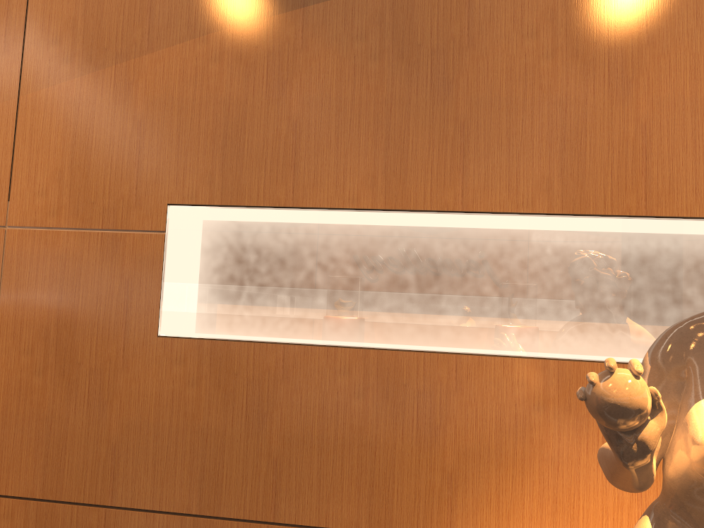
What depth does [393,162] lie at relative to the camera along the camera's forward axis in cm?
184

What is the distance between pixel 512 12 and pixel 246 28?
31.6 inches

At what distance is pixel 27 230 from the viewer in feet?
6.51

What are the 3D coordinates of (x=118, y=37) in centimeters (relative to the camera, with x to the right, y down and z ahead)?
(-75, -72, 200)

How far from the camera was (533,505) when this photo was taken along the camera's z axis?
5.60 ft

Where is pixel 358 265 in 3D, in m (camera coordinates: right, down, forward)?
(0.02, 0.01, 1.83)

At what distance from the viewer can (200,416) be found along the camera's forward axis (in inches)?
73.1

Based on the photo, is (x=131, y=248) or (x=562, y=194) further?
(x=131, y=248)

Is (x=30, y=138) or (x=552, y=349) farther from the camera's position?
(x=30, y=138)

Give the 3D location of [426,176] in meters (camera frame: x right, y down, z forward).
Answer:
(0.22, -0.25, 1.82)

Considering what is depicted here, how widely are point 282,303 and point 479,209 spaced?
0.64 meters

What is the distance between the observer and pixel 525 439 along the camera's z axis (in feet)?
5.66

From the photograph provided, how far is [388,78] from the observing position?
6.12 feet

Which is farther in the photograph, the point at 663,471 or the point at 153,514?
the point at 153,514

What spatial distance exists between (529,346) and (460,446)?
0.34 meters

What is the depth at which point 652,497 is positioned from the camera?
167 centimetres

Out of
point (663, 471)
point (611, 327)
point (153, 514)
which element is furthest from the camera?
point (153, 514)

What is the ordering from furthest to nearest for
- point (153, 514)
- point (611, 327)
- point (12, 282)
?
point (12, 282) > point (153, 514) > point (611, 327)

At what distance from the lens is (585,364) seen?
1.72 metres

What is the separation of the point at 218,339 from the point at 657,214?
1.30 metres

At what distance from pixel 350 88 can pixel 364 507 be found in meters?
1.22

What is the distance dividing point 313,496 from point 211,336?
21.7 inches

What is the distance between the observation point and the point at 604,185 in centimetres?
175
